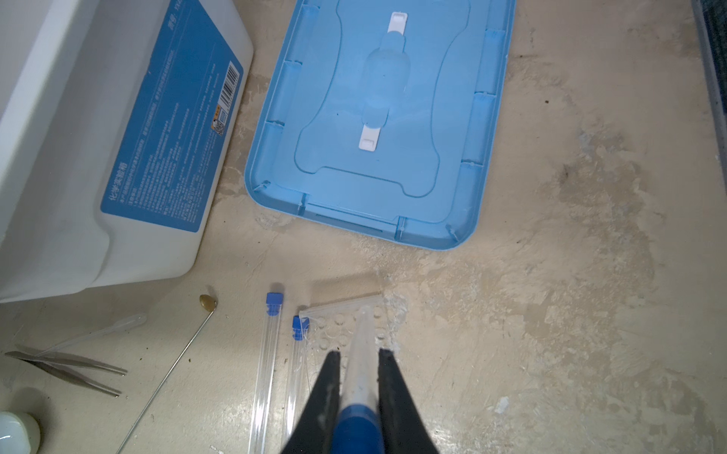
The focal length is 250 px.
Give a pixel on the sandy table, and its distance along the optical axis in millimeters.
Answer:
(551, 275), 245 millimeters

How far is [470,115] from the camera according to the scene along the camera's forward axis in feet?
0.891

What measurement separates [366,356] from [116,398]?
13.15 inches

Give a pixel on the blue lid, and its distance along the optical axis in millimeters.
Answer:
[378,117], 282 millimeters

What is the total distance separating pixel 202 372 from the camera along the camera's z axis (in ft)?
0.857

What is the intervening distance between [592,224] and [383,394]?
0.285 m

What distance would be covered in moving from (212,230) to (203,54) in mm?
163

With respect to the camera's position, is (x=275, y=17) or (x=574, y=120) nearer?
(x=574, y=120)

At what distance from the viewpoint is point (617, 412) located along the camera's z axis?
22.1 centimetres

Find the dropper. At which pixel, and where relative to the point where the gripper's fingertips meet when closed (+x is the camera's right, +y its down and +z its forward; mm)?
(126,325), offset (-245, 50, 175)

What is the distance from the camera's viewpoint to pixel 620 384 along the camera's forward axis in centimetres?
22.5

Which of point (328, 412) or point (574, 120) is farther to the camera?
point (574, 120)

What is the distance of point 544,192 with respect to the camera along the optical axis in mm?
258

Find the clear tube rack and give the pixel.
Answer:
(342, 326)

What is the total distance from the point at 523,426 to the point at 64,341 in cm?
47.6

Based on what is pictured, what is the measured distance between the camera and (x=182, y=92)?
21.9 cm

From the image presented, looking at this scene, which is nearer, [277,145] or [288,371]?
[288,371]

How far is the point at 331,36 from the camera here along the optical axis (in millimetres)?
307

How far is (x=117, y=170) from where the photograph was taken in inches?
7.00

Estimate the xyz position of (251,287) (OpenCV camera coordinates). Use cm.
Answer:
(-11.4, 6.3, 27.1)

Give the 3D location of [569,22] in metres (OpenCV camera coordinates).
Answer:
(0.235, -0.211, 0.287)

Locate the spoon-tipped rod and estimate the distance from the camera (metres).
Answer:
(208,303), 0.260 metres

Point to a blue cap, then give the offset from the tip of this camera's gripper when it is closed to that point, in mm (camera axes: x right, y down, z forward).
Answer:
(356, 428), offset (0, 1, -25)
